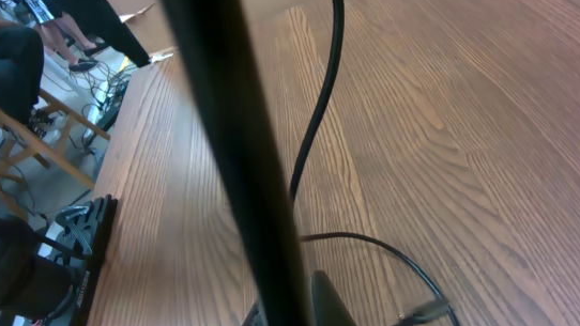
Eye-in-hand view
(1) Forward gap along the gripper's pointing direction between gripper tips and the silvery plug located at column 428, row 311 in cm? Answer in JSON.
Solution: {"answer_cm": 15.6}
(2) Does the robot need to move its hand up or down, as its camera sees things, to point at the silvery plug located at column 428, row 311? Answer in JSON.
Solution: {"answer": "down"}
(3) What's the horizontal offset of the silvery plug located at column 428, row 311 from the tool tip in this view in cm? Answer in JSON. Positive means right.
Solution: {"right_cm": 10.9}
